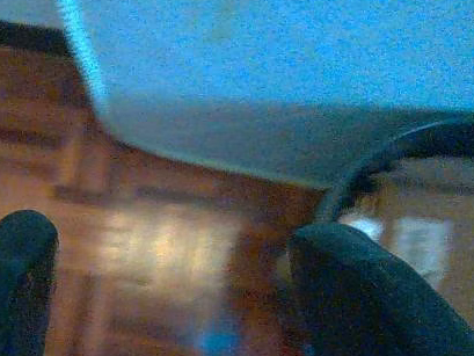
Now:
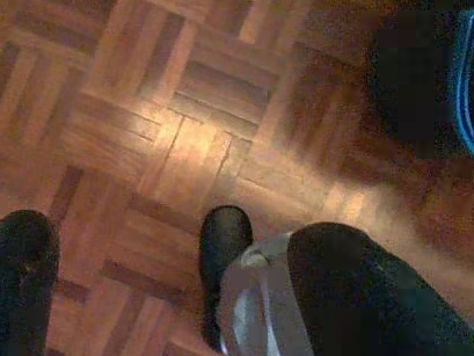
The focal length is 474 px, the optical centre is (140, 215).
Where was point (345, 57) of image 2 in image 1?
[256, 281]
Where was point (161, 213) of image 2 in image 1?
out of view
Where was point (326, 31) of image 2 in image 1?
[233, 261]
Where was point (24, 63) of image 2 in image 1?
out of view
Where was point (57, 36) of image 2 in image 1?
out of view
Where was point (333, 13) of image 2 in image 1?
[236, 243]
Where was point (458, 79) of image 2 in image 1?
out of view
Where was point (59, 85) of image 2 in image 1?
out of view
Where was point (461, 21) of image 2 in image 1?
hidden
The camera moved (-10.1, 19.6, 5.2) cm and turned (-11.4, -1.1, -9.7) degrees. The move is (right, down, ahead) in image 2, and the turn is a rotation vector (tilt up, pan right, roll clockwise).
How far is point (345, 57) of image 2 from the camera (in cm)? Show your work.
Same point in image 1: (256, 281)
Lens distortion: small
Without the rotation = (256, 281) rotated by (11.4, 1.1, 9.7) degrees = (259, 206)
Shift in y = 206 - 57 = 149 px
Pixels from centre = 206 - 215 = -9 px
Depth = (focal length × move down - pixels from centre × move ahead) / shift = (474 × 19.6 - (-9) × 5.2) / 149 = (9290.4 - (-46.8)) / 149 = 9337.2 / 149 = 62.7 cm
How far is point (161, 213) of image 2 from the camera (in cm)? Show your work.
Same point in image 1: out of view, so can't triangulate
Depth ≈ 64.3 cm
